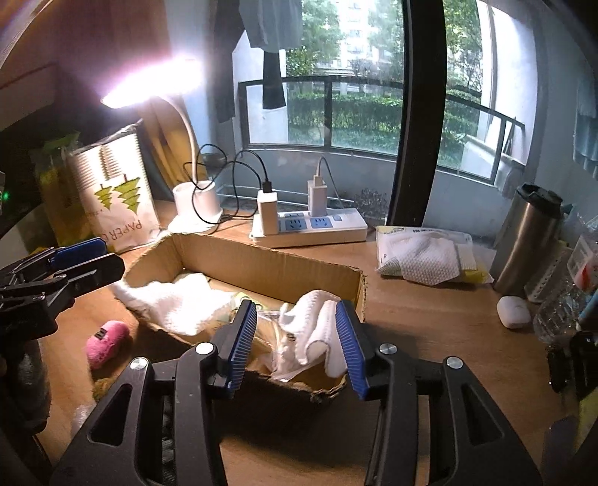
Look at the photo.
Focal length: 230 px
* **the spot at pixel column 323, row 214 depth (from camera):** 0.393 metres
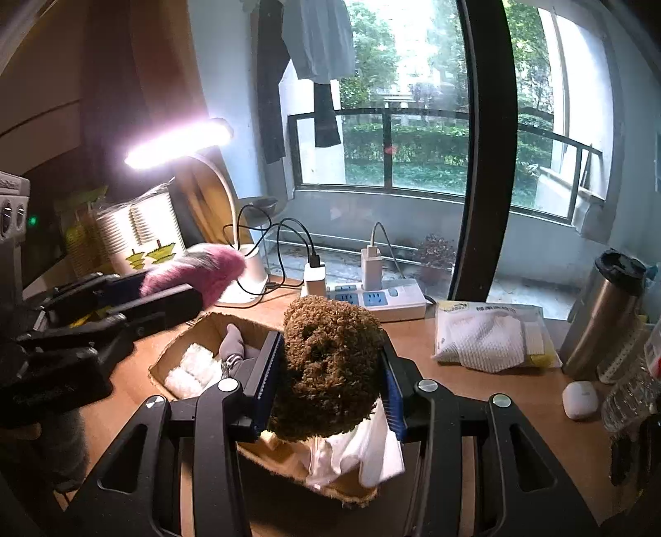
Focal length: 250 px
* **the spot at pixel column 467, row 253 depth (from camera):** 0.389 metres
